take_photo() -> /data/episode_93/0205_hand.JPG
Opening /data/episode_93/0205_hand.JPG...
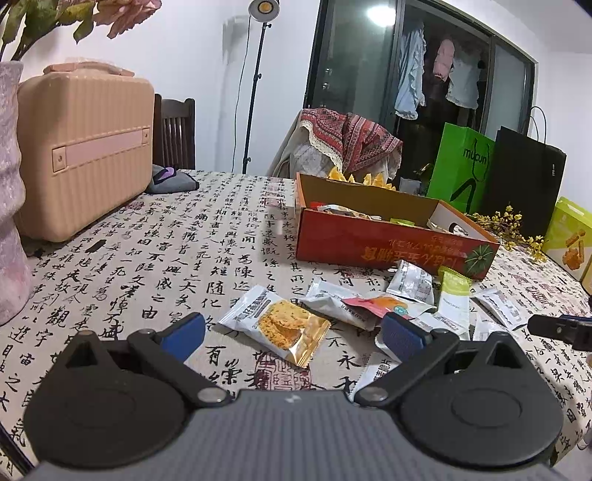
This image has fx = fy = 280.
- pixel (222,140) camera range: 177 centimetres.
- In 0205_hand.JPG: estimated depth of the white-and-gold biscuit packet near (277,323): 23 centimetres.
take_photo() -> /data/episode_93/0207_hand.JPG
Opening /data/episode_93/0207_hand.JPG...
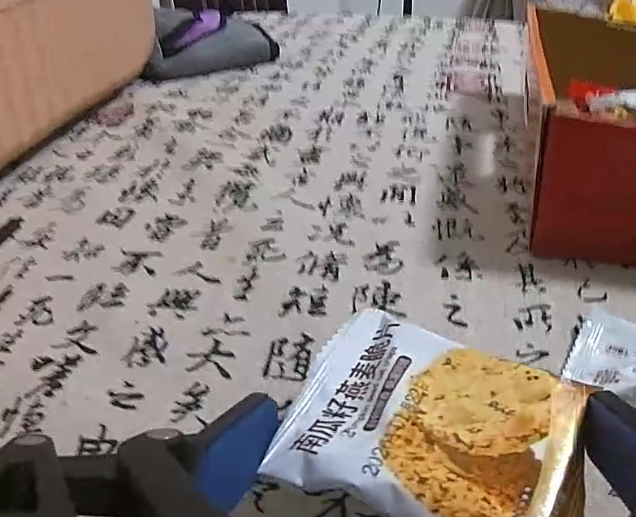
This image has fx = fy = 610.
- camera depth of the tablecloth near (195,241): 29 centimetres.
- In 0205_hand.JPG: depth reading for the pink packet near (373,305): 25 centimetres.
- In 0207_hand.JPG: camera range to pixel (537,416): 13 centimetres.
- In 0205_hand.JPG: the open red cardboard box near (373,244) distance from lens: 35 centimetres.
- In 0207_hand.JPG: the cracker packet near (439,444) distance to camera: 13 centimetres.
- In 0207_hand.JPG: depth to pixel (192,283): 26 centimetres.
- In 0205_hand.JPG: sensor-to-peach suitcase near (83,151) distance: 28 centimetres.
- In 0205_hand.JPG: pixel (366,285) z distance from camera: 33 centimetres.
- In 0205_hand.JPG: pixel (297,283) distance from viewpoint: 31 centimetres.
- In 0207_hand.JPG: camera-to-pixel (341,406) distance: 14 centimetres.
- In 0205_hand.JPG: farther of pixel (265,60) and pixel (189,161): Pixel (265,60).
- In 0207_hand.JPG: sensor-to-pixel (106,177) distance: 35 centimetres.
